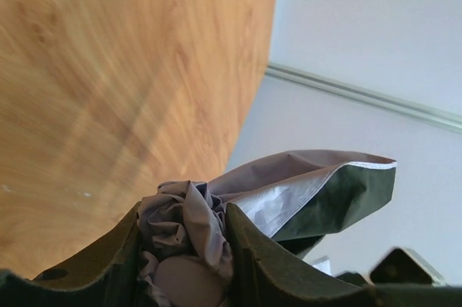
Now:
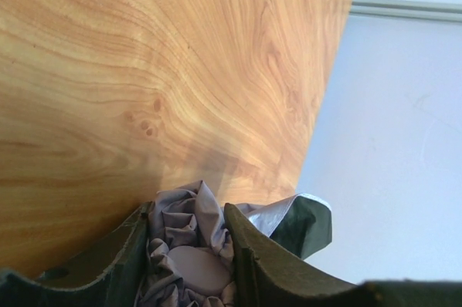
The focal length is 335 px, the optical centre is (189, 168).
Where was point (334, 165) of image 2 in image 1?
hidden
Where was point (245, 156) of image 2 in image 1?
[145, 139]
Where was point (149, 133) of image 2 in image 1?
[41, 39]
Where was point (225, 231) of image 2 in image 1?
on the gripper
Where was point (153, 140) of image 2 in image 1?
[44, 49]
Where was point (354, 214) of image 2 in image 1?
hidden
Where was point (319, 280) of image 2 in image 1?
on the gripper
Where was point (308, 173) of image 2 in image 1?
hidden
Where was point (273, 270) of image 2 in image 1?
on the gripper
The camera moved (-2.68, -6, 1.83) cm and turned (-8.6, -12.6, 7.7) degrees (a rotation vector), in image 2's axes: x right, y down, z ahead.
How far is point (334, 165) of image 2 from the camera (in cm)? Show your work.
In image 1: hidden, so can't triangulate
Estimated depth ≈ 78.5 cm
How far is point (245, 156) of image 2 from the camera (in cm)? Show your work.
In image 1: (145, 139)
Lens distortion: small
With the camera's turn undone = (145, 139) rotated by (8.6, 12.6, -7.7) degrees = (212, 89)
Shift in y = 89 - 156 = -67 px
Pixels from centre = 89 - 168 = -79 px
Depth = (focal length · move down - pixels from centre · move ahead) / shift = (335 · (-6) - (-79) · 1.83) / (-67) = (-2010 - (-144.57)) / (-67) = -1865.43 / (-67) = 27.8 cm
